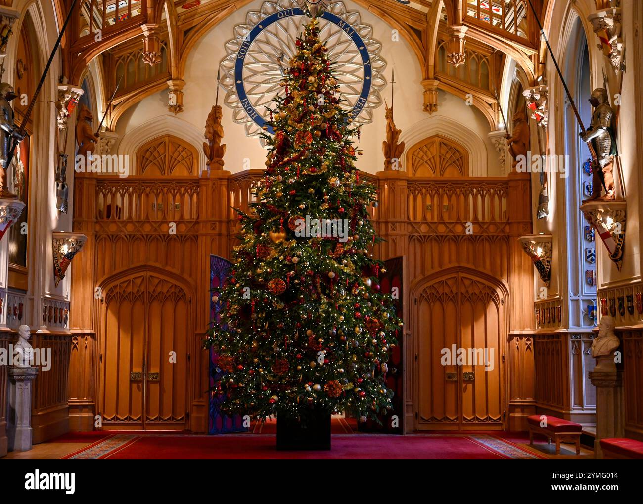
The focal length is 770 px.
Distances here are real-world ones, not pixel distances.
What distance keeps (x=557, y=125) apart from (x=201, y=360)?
21.8ft

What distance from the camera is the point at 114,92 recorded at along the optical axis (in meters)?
14.0

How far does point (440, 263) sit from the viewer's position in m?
12.9

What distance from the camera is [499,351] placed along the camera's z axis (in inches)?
502

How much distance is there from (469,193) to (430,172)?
8.83ft

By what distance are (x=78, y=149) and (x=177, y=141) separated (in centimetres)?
296

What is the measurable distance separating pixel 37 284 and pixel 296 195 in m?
4.03

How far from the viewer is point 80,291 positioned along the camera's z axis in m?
12.6

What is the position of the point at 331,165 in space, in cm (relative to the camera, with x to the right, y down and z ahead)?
(13, -110, 984)

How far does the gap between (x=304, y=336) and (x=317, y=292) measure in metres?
0.57

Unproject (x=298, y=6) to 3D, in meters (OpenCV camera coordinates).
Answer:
(-0.46, -5.04, 15.85)

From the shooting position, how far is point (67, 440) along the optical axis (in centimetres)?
1118

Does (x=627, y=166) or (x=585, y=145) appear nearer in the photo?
(x=627, y=166)

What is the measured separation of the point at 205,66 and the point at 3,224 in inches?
302

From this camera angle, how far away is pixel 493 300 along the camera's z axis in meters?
12.9

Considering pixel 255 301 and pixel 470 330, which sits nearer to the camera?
pixel 255 301

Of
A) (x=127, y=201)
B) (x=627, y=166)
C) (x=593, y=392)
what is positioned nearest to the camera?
(x=627, y=166)

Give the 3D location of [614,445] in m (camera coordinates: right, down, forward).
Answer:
(2.80, 1.85, 7.38)

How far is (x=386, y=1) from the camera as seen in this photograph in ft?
50.9

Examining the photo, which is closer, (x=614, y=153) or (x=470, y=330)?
(x=614, y=153)

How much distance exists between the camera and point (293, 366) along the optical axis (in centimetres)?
941

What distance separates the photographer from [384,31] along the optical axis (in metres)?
15.7

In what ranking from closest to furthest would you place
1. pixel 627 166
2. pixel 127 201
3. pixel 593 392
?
pixel 627 166
pixel 593 392
pixel 127 201
